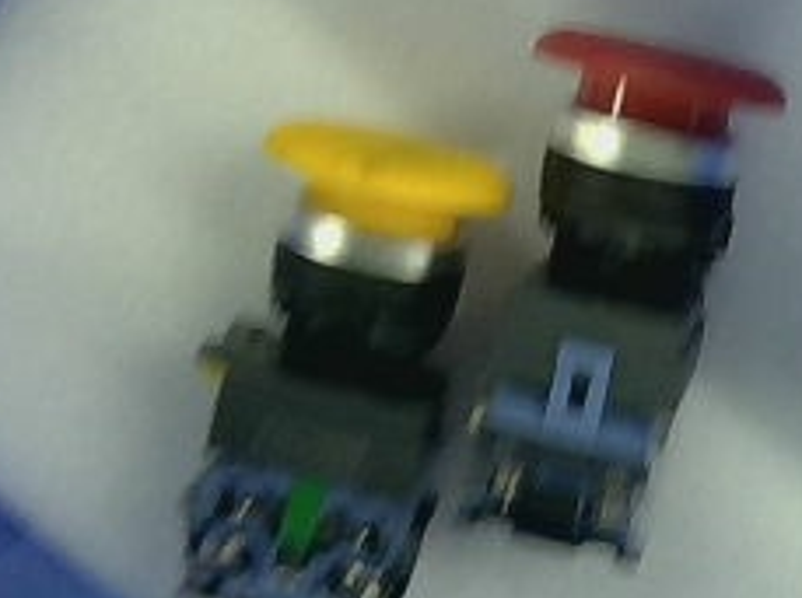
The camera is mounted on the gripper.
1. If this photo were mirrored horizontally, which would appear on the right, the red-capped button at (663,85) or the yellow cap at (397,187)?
the yellow cap
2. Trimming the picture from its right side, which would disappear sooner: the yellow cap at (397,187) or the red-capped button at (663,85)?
the red-capped button
